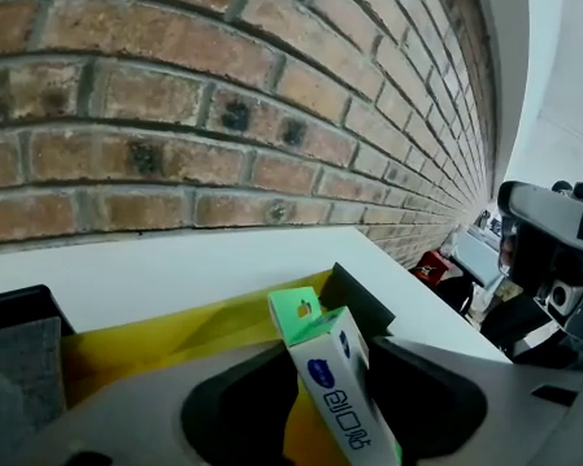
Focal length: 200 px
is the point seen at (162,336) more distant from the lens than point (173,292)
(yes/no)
no
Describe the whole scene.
A wide-angle view shows a white table against a brick wall, with a yellow container on it. Dark gripper fingers are around a small white and green box with printed lettering. White and black mechanical equipment is at the right, with some clutter in the background.
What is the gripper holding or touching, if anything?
It is holding a small white and green box with blue marks and dark lettering.
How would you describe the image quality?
Wide-angle distortion, somewhat soft
